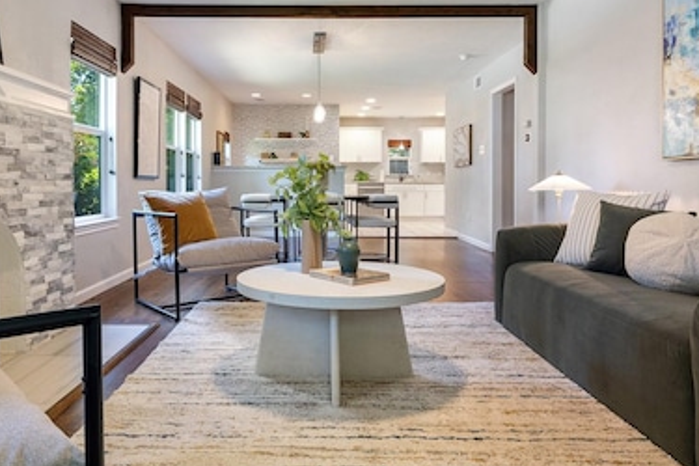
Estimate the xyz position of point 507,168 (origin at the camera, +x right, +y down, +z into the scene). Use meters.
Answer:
(2.07, -0.84, 6.70)

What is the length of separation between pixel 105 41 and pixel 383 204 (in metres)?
3.01

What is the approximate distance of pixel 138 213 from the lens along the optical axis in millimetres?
3728

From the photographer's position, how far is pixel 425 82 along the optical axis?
8277 millimetres

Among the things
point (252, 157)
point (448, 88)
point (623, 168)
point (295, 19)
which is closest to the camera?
point (623, 168)

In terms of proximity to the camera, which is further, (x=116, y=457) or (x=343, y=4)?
(x=343, y=4)

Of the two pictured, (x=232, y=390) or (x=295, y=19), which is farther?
(x=295, y=19)

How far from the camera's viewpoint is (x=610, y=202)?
9.78ft

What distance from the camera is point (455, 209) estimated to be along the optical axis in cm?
868

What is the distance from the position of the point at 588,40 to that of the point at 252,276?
3173mm

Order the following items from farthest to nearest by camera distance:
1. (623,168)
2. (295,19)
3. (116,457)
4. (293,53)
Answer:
(293,53), (295,19), (623,168), (116,457)

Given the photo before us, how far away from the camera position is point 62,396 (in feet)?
7.87

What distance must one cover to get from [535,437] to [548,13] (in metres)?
4.04

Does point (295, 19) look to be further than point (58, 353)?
Yes

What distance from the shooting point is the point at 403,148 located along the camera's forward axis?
12.4 m

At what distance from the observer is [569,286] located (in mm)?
2396

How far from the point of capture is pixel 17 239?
2.87m

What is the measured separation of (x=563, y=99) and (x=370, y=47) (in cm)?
261

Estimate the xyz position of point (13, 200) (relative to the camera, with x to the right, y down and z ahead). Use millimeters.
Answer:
(-1659, -174, 2840)

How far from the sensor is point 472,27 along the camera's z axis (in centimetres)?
529

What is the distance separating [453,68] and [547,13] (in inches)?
102

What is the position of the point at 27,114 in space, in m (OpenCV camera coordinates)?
(-1.67, -0.63, 2.94)

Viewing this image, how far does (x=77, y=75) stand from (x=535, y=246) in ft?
12.3
